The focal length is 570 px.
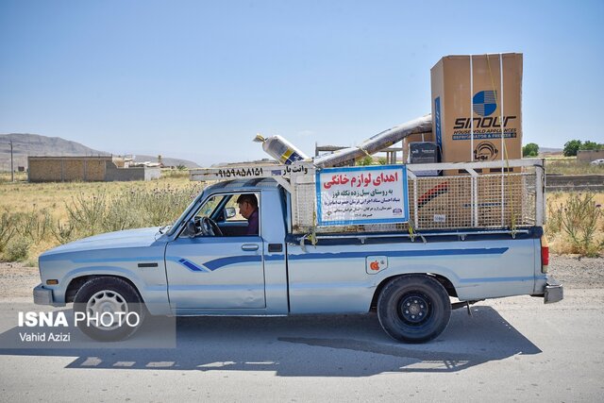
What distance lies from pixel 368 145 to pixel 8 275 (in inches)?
272

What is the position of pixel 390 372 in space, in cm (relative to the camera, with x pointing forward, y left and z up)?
(538, -83, -162)

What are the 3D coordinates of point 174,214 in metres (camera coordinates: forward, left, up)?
(13.79, 3.10, -0.32)

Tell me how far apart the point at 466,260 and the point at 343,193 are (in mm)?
1479

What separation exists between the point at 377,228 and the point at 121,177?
220ft

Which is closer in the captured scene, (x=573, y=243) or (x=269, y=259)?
(x=269, y=259)

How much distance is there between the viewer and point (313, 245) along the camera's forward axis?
6.05 meters

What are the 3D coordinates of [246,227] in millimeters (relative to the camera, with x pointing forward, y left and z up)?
(6992, 679, -325)

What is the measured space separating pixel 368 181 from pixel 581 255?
6599 mm

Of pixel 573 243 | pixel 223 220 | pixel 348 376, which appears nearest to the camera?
pixel 348 376

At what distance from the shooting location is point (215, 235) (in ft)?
21.3

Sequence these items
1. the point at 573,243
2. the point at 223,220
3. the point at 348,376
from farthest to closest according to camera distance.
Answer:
the point at 573,243, the point at 223,220, the point at 348,376

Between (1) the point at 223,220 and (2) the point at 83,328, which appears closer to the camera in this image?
(2) the point at 83,328

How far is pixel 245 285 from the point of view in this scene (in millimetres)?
6105

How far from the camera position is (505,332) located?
657 cm

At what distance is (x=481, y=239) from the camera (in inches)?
236

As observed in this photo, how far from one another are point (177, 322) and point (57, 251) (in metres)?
1.75

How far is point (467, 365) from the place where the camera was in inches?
217

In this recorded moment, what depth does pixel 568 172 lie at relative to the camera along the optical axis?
4903cm

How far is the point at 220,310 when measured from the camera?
6.19 m

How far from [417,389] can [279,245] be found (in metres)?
2.04

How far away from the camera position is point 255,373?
5.43 meters
